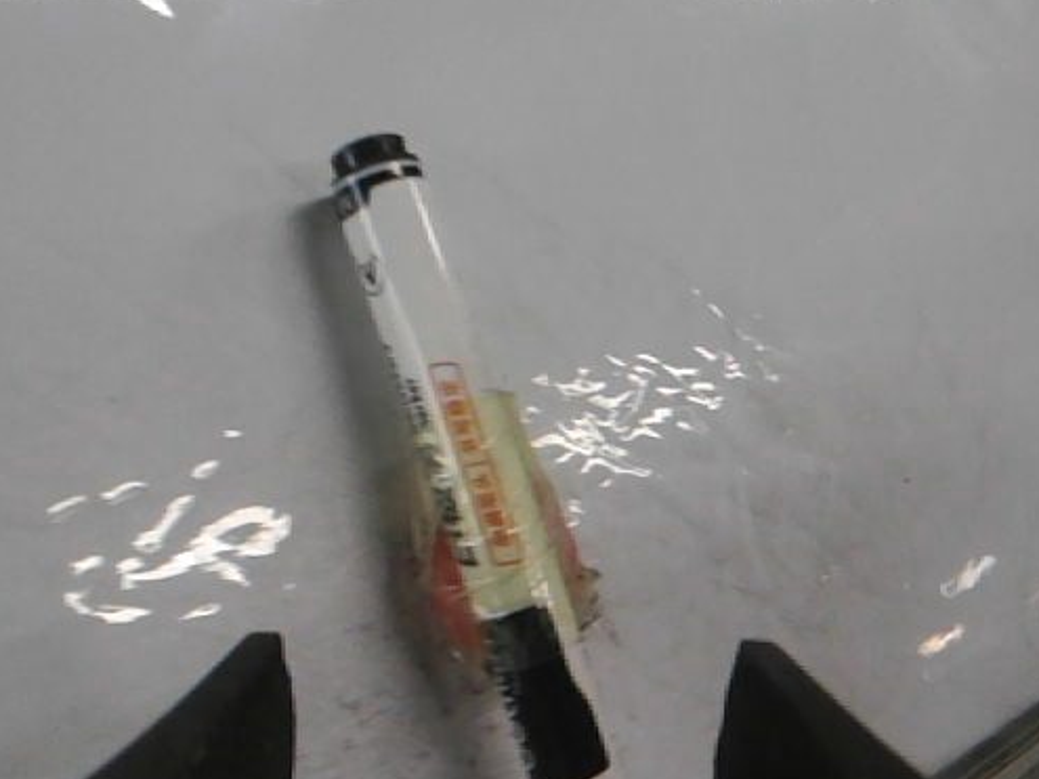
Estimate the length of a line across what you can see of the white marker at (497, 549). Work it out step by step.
Physical size ~ 1.6 cm
Edges: (457, 563), (549, 532)
Size in the image = sqrt((549 - 457)**2 + (563 - 532)**2) = 97 px
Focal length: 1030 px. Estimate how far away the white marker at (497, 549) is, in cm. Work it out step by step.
Distance from the camera = focal length * physical size / size in the image = 1030 * 1.6 / 97 = 17.0 cm
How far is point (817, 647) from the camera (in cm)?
23.6
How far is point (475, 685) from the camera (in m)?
0.183
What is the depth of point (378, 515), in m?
0.175
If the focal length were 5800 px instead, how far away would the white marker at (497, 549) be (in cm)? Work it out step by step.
Distance from the camera = focal length * physical size / size in the image = 5800 * 1.6 / 97 = 95.7 cm
